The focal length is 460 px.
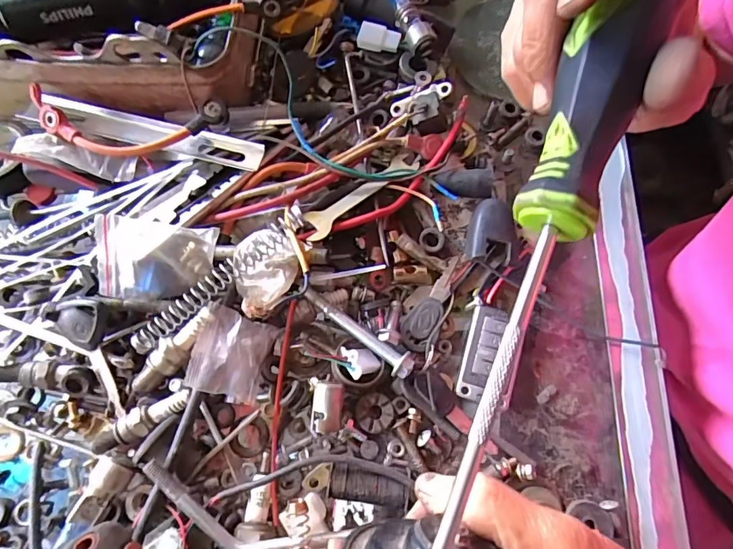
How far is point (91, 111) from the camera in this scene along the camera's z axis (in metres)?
0.307

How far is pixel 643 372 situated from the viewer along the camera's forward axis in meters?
0.287

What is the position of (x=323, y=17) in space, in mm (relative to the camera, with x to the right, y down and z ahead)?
(-32, -188, 335)

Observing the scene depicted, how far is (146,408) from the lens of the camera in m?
0.255

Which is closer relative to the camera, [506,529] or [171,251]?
[506,529]

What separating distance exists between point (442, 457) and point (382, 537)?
0.101m

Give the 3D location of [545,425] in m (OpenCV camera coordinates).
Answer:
(0.105, 0.089, 0.271)

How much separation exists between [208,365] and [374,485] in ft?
0.358

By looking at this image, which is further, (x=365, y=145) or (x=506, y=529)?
(x=365, y=145)

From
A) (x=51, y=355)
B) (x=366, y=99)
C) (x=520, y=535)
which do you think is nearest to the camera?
(x=520, y=535)

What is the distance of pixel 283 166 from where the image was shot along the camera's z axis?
0.296 metres

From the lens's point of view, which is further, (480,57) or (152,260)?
(480,57)

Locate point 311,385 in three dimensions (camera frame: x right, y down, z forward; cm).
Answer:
(-3.2, 6.5, 26.8)

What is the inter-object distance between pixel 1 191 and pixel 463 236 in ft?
1.039

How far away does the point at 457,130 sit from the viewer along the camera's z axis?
31.5 centimetres

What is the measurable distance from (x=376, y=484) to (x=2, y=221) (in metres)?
0.302

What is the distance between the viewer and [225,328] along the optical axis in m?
0.259

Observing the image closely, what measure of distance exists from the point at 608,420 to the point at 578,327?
2.24 inches

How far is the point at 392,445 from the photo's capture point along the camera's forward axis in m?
0.264

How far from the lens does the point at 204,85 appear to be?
0.293 m

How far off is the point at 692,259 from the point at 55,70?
16.62 inches

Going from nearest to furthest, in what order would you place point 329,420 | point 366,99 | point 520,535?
point 520,535 → point 329,420 → point 366,99

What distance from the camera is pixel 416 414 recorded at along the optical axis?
26.3cm
